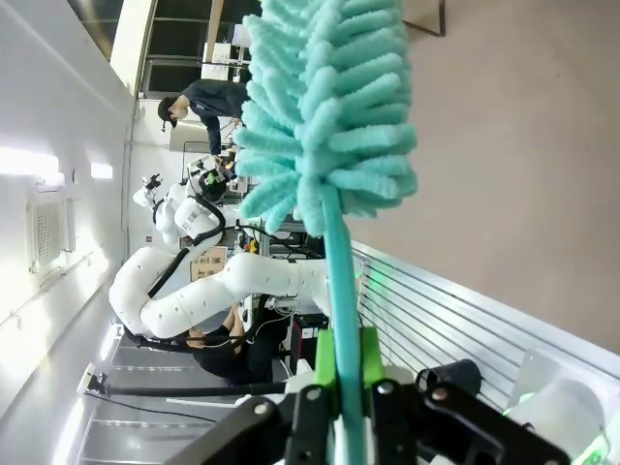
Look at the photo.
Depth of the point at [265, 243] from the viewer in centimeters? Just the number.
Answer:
221
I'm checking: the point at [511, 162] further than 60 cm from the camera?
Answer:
no
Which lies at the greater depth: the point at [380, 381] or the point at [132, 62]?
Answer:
point at [132, 62]
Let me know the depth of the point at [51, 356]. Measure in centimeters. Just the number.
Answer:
227
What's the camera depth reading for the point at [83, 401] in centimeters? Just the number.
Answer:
264
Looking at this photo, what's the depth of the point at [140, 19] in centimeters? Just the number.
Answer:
402
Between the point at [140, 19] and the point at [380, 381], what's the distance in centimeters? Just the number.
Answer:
564
